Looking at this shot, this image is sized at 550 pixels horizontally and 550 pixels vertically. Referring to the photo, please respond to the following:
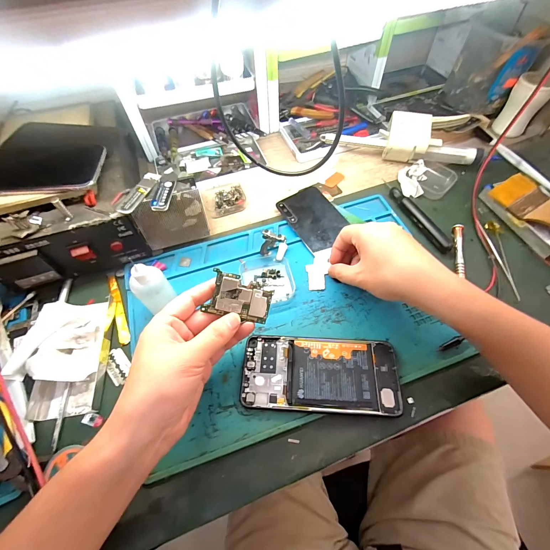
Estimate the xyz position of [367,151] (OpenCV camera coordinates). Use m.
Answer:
(0.162, -0.216, 0.497)

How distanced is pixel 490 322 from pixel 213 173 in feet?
1.379

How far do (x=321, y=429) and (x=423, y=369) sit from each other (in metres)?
0.123

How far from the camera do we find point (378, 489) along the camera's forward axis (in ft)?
1.666

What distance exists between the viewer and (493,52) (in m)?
0.456

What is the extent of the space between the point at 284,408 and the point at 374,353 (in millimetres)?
110

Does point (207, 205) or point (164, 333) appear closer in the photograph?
point (164, 333)

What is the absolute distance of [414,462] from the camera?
49.0cm

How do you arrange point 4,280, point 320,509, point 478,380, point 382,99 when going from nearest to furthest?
point 478,380, point 4,280, point 320,509, point 382,99

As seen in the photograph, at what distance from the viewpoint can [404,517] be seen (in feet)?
1.468

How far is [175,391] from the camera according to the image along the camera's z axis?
0.208 meters

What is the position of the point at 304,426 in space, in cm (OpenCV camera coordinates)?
(2.8, 14.9, 27.8)

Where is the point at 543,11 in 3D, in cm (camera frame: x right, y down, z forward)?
(41.8, -41.1, 44.4)

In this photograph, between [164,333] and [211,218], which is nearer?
[164,333]

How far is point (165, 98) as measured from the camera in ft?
1.442

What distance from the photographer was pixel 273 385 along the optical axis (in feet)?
0.957

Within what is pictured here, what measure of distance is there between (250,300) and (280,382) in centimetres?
9.3

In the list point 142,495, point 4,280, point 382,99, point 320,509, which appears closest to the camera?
point 142,495

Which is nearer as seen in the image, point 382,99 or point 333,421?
point 333,421

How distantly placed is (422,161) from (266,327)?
1.192ft

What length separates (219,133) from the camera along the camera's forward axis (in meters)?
0.502

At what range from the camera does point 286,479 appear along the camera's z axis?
25.5cm

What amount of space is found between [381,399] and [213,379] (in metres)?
0.170
